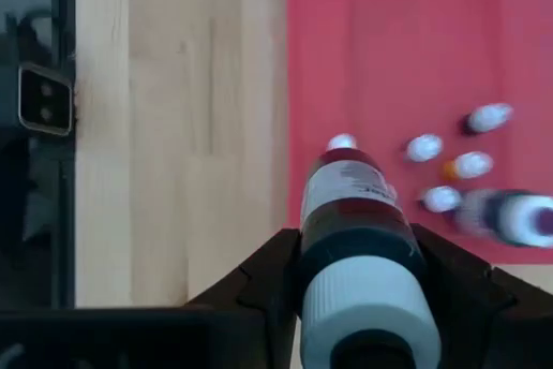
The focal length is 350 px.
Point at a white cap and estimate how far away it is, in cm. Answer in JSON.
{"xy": [426, 147], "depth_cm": 23.9}
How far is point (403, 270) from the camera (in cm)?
7.5
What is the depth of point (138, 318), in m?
0.04
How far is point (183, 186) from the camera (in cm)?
27.4
